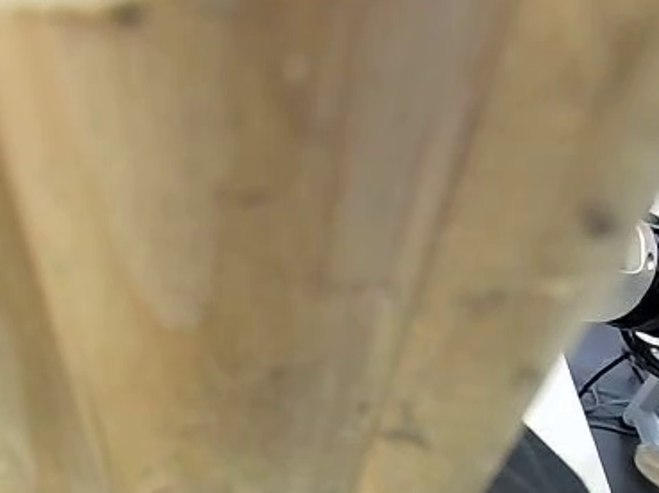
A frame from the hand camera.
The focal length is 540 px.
What's the distance to the spot at [654, 24] from the camera position? Spell it out.
Answer: three inches
What's the distance to the spot at [531, 374] from the camera position? Spell it out.
Answer: three inches
What's the distance to the spot at [118, 384] from the camera position? Spell it out.
Answer: two inches
